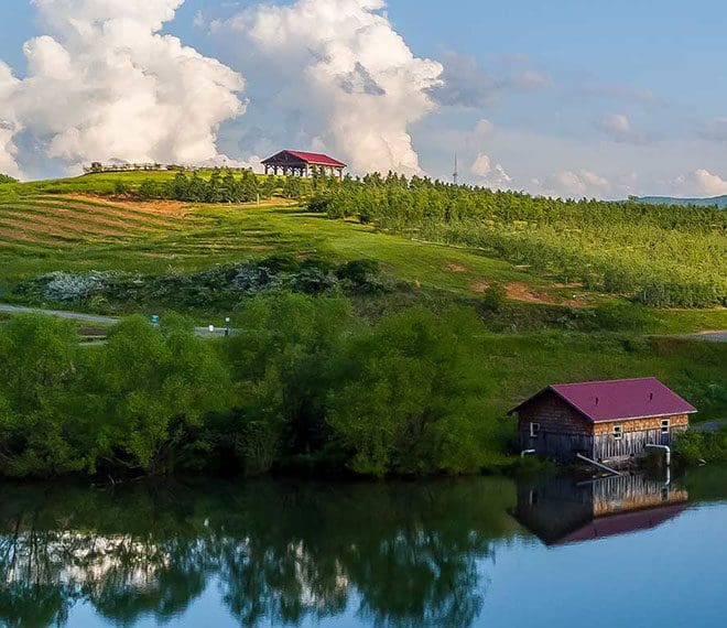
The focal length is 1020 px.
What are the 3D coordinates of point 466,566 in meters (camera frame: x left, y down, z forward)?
(-3.90, 9.57, 38.44)

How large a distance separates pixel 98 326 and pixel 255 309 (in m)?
21.8

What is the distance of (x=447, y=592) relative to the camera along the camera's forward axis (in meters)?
36.0

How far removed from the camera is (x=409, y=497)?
47.7 meters

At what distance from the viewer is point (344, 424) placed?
49625mm

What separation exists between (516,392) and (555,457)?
392 inches

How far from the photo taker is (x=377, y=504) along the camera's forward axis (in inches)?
1842

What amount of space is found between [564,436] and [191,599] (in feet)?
85.1

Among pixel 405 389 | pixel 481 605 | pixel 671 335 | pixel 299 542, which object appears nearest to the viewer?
pixel 481 605

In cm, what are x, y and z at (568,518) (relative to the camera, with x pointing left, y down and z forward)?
(-897, 892, 4431)

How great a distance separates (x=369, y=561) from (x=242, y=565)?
486cm

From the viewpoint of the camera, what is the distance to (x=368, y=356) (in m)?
50.8

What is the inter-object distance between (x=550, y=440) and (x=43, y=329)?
1064 inches

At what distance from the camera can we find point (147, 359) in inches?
1965

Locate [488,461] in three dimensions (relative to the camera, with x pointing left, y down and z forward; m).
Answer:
(-6.49, 7.64, 52.72)

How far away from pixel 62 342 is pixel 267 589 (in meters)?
20.1

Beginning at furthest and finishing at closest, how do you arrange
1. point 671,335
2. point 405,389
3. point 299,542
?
point 671,335 > point 405,389 > point 299,542

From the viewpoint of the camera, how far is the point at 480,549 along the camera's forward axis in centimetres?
4028

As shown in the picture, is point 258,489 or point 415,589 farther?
point 258,489

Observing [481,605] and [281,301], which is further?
[281,301]

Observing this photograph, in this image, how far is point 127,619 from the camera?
108ft

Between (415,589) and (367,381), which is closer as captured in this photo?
(415,589)

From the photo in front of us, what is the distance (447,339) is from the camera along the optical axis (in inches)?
2000
